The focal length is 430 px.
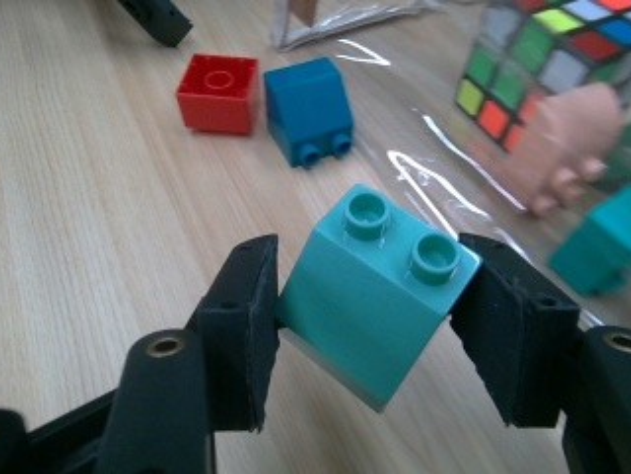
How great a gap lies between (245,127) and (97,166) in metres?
0.068

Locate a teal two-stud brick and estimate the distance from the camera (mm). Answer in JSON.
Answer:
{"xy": [371, 291], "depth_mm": 78}

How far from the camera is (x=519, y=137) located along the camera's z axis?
6.52 inches

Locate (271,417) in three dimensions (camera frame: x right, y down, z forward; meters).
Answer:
(-0.014, 0.057, 0.136)

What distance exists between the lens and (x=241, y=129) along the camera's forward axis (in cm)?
20.0

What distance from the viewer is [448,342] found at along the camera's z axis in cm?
15.0

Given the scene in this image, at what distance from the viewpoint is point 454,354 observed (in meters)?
0.148

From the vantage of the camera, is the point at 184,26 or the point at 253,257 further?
the point at 184,26

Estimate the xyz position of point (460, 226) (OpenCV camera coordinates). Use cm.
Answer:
(6.1, -0.5, 17.9)

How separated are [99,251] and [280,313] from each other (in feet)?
0.364

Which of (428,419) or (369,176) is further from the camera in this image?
(369,176)

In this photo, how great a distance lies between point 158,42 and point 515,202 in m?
0.212

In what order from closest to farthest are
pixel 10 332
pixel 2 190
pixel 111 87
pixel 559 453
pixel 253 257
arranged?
pixel 253 257, pixel 559 453, pixel 10 332, pixel 2 190, pixel 111 87

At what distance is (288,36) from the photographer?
24.5 cm

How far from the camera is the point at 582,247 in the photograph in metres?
0.150

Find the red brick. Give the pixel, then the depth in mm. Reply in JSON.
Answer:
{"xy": [217, 91], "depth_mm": 195}

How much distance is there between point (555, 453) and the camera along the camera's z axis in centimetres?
12.9

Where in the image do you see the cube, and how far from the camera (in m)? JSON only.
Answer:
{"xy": [560, 60], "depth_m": 0.160}

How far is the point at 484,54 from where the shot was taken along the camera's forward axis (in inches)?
7.56

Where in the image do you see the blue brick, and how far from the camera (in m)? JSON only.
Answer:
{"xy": [308, 109], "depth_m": 0.182}

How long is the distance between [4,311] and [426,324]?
153 mm
